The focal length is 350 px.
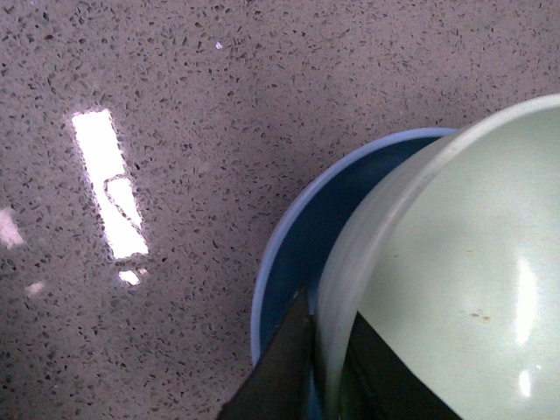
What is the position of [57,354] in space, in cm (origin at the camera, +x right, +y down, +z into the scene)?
(-9.5, 6.0, 14.7)

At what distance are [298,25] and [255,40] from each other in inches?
0.86

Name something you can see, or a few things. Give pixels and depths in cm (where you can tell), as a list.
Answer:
- blue bowl (297, 237)
- green bowl (464, 263): 13.7 cm

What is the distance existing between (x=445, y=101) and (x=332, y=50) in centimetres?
6.4

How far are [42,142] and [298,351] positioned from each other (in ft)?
0.447

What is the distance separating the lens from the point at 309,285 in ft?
0.450

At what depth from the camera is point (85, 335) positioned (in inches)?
5.86

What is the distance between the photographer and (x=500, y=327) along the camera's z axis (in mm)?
143

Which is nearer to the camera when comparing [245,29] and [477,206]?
[477,206]

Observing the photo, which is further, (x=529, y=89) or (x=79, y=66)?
(x=529, y=89)

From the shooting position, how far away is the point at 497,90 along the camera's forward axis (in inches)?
7.26

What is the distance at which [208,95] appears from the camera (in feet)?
0.506

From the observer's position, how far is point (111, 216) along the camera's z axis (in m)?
0.149

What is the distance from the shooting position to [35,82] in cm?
14.0

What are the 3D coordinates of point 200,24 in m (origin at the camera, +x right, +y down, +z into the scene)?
(-0.035, -0.083, 0.152)

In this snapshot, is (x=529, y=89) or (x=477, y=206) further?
(x=529, y=89)

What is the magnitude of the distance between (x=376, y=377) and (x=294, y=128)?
0.399ft

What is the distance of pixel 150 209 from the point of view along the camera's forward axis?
6.00 inches
